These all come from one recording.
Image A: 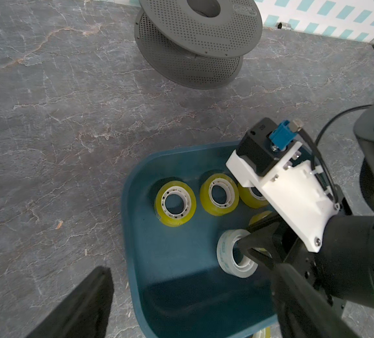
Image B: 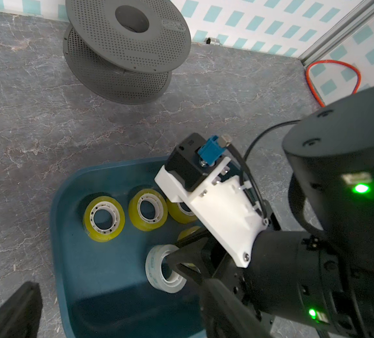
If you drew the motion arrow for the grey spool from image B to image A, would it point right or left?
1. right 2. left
1.
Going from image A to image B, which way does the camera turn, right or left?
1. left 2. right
2.
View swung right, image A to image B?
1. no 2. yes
2.
